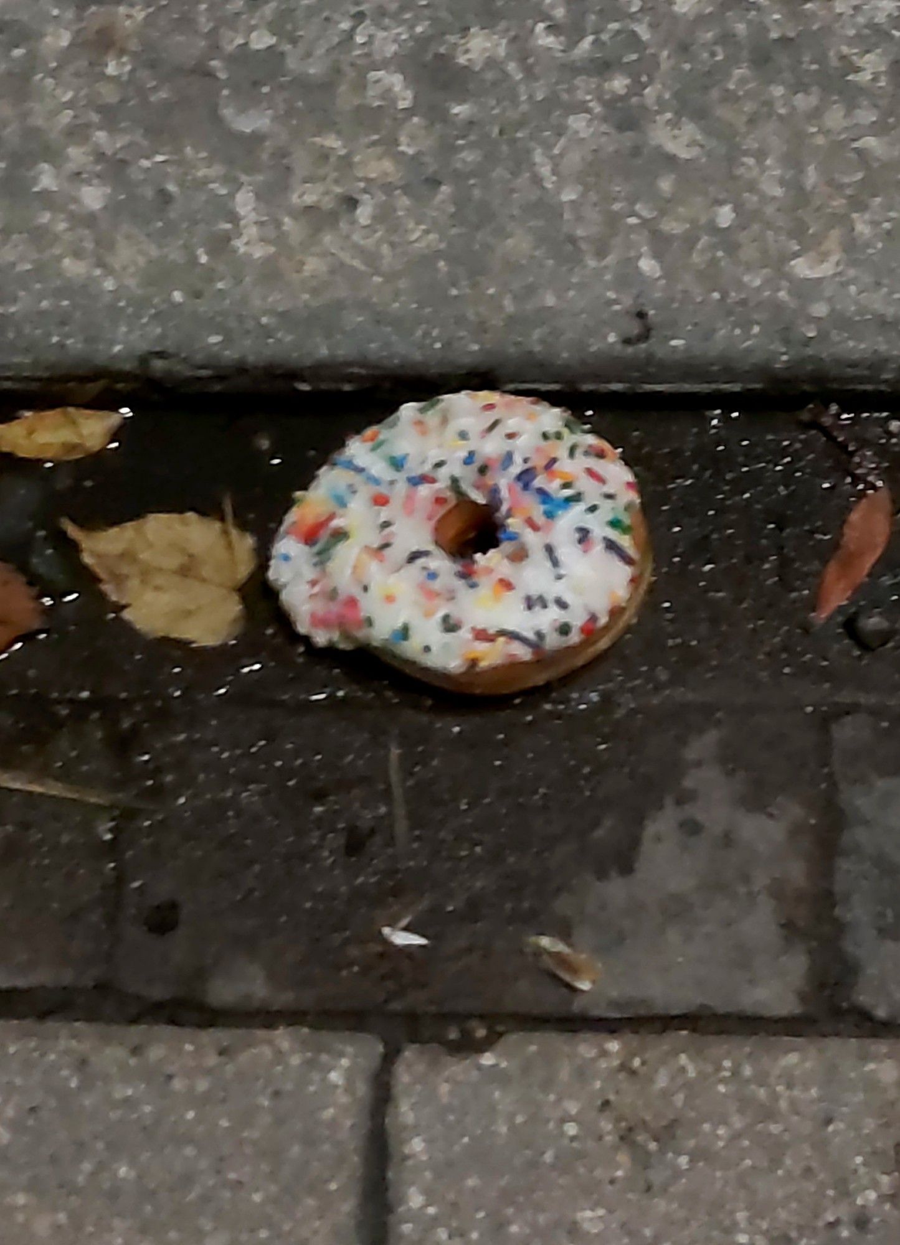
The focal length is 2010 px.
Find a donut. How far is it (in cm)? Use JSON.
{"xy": [468, 544], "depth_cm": 52.0}
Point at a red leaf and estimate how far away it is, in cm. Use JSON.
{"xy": [855, 550], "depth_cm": 52.3}
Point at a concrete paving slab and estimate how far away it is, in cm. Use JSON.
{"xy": [473, 856], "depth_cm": 50.7}
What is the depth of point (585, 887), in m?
0.503
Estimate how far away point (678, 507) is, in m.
0.530
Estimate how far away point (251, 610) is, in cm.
52.6
